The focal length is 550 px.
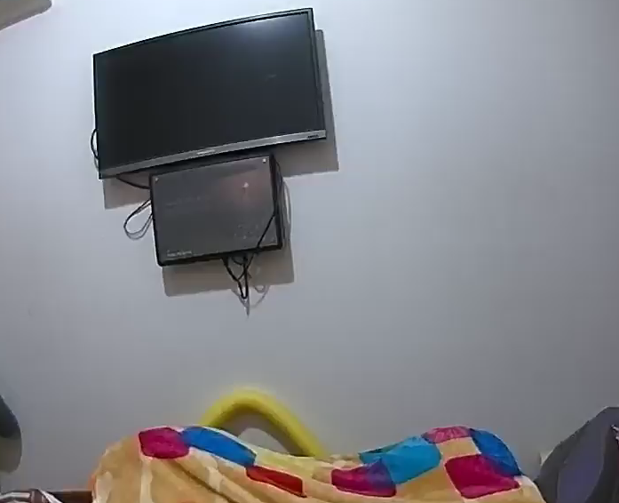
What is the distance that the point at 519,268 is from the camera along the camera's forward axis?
63.60 inches

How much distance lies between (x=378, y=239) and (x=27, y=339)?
1246mm

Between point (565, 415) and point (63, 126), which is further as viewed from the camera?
point (63, 126)

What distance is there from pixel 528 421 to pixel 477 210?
27.41 inches

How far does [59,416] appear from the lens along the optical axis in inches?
68.35

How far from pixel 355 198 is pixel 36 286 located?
1.112 metres

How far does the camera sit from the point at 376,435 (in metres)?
1.646

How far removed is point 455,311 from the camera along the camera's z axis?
5.351 feet

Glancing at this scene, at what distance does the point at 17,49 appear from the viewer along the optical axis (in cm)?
177.2

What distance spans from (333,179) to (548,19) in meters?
0.920

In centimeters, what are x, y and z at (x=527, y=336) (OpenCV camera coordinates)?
(67.9, 24.7, 161.0)

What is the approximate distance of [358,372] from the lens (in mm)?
1653

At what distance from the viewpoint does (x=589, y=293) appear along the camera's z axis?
5.230 feet

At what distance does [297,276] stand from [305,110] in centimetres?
50.4

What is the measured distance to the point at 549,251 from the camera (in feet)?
5.271

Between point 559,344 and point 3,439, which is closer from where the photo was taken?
point 559,344

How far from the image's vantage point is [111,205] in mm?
1726

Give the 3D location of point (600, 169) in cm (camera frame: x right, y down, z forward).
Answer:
(92.4, -30.8, 159.5)

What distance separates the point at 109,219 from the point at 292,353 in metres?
0.744

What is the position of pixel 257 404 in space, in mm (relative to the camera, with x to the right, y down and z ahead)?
(-161, 465, 1635)
